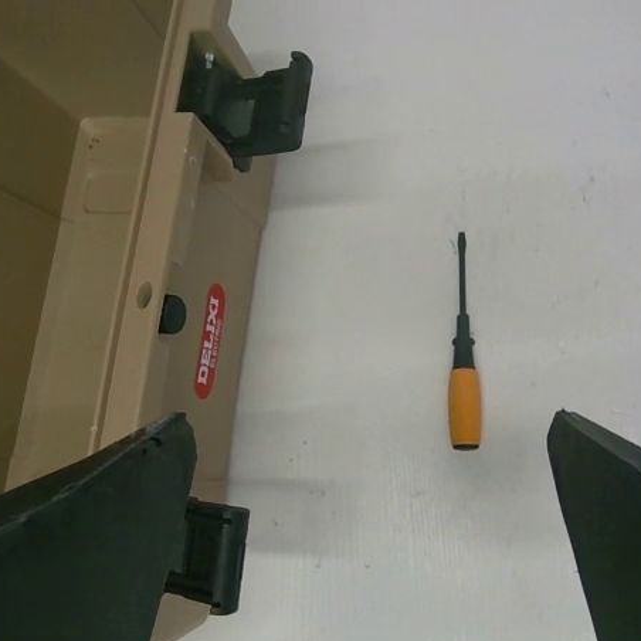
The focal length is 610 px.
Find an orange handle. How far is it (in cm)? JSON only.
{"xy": [463, 382], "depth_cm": 42.3}
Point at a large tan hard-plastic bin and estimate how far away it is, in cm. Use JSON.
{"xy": [20, 202], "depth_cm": 49.0}
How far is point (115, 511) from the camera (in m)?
0.103
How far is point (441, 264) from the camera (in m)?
0.458
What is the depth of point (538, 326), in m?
0.434
